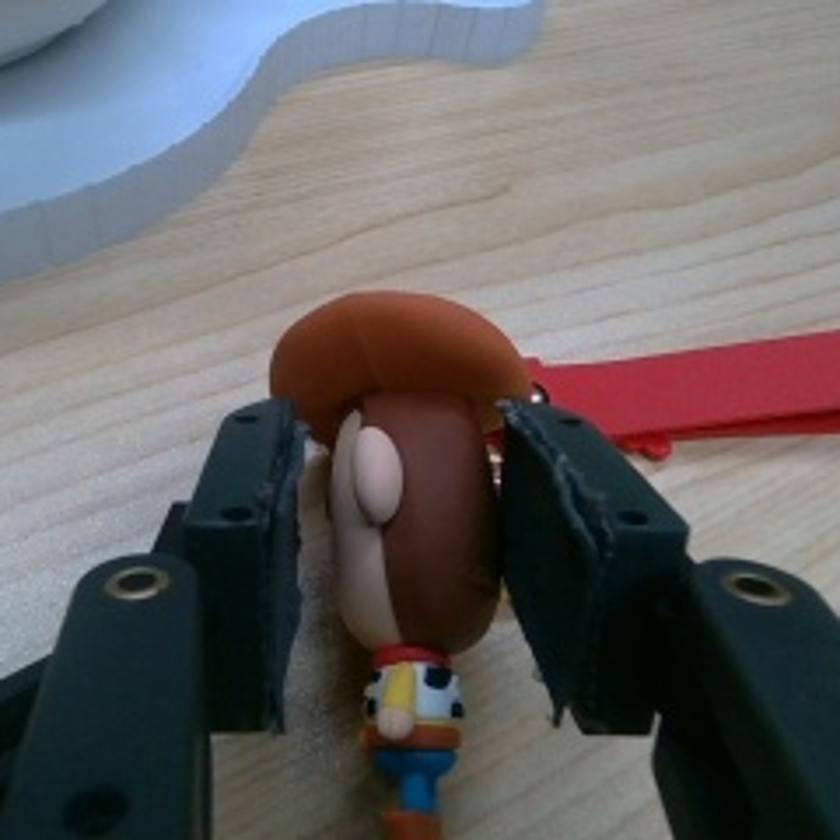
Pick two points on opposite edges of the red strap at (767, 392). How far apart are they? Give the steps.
Physical size ≈ 1.8 cm
Endpoints: (762, 340), (771, 431)
Apparent size = √((771 - 762)² + (431 - 340)²) = 91 px
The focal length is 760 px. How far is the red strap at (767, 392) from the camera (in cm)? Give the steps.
Depth = focal length · physical size / apparent size = 760 · 1.8 / 91 = 15.0 cm
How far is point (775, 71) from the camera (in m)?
0.232
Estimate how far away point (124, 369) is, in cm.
13.4
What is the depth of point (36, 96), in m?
0.155
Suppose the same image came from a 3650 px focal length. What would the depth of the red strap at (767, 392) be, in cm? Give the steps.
Depth = focal length · physical size / apparent size = 3650 · 1.8 / 91 = 72.2 cm
